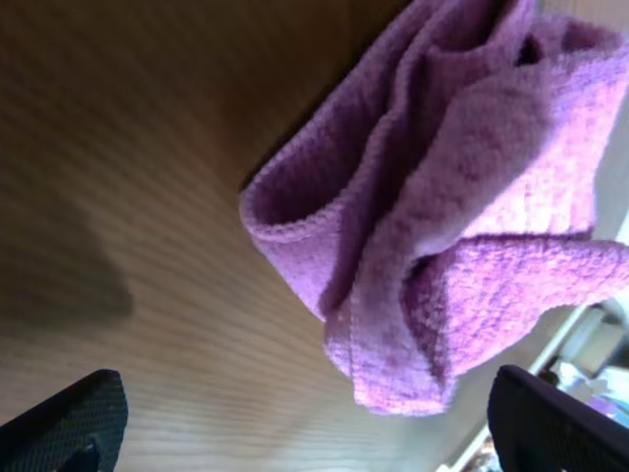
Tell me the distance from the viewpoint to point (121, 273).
4.0 in
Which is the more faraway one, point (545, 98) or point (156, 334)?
Point (156, 334)
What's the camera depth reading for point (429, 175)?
3.6 in
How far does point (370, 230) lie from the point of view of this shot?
4.4 in
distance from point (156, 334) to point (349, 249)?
2.4 in
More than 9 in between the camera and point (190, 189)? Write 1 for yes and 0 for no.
0
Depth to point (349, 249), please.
4.4 in
